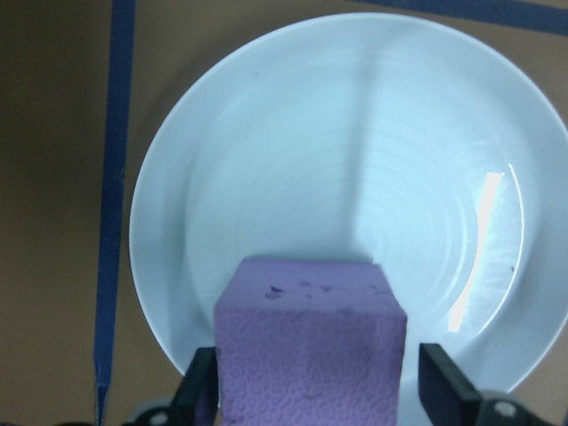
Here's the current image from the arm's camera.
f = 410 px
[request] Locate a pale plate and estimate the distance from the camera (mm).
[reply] [354, 133], 177 mm
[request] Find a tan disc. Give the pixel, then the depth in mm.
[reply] Not in the image
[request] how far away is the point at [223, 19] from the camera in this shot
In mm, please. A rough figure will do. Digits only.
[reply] 174
